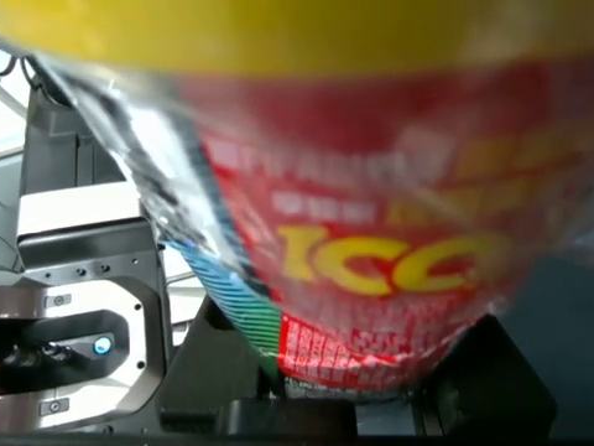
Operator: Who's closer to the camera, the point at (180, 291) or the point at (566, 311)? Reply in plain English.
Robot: The point at (566, 311), it seems.
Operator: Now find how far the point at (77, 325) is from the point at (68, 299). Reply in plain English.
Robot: Around 2.9 centimeters, point to point.
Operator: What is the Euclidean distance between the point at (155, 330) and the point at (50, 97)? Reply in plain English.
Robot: The distance is about 31.8 centimeters.
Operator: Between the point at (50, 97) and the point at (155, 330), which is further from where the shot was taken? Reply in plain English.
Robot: The point at (50, 97) is farther.
